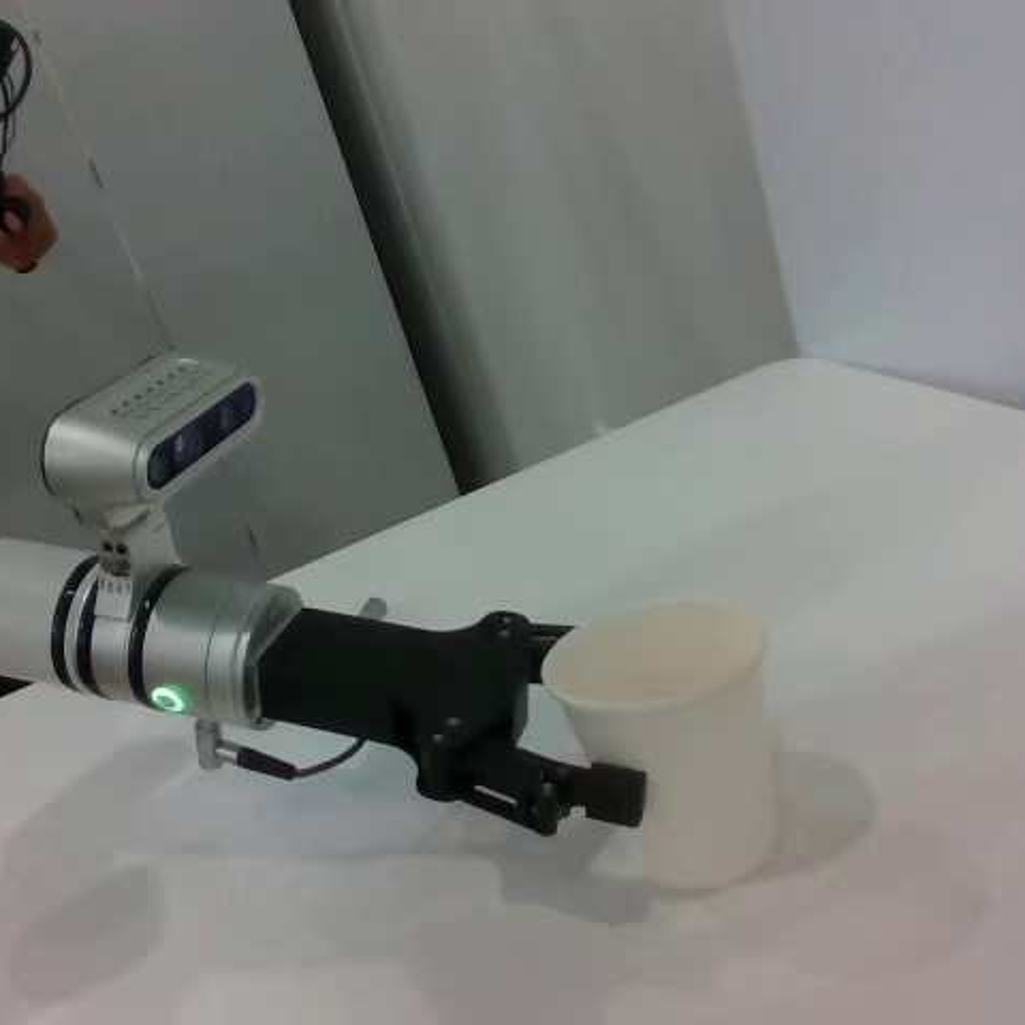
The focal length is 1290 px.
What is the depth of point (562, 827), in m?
0.506
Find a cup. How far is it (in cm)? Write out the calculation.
Position in the image: (675, 737)
Edges: (649, 607), (676, 888)
Size in pixels = √((676 - 649)² + (888 - 607)²) = 282 px
Actual size ≈ 9.8 cm
Depth = focal length · actual size / size in pixels = 1290 · 9.8 / 282 = 44.8 cm
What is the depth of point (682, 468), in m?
0.791
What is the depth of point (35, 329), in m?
2.219
